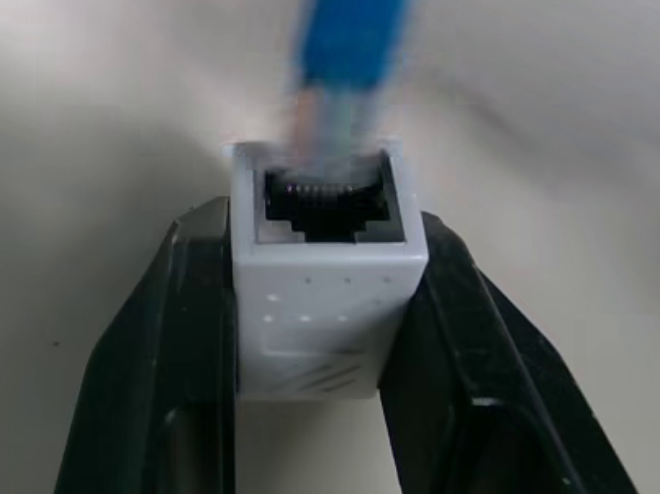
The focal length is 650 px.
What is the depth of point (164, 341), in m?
0.064
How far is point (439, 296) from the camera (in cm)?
7.0
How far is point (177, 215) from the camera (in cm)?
10.2
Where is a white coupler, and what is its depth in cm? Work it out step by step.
Position in the image: (320, 280)
Edge pixels: (233, 272), (425, 269)
Size in pixels = √((425 - 233)² + (272 - 269)²) = 192 px
Physical size ≈ 2.1 cm
Depth = focal length × physical size / size in pixels = 650 × 2.1 / 192 = 7.1 cm
